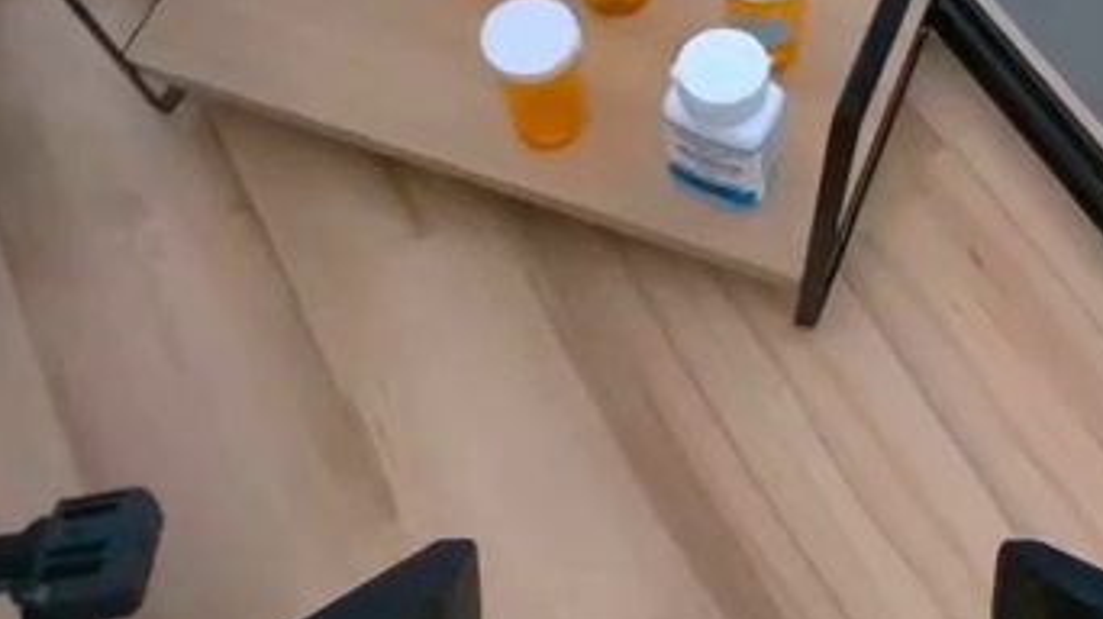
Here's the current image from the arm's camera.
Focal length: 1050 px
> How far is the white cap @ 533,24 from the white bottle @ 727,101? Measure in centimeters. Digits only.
11
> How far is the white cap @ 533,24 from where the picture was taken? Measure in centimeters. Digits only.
48
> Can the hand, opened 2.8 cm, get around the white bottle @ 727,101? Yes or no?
No
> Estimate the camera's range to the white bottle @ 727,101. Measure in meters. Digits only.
0.44
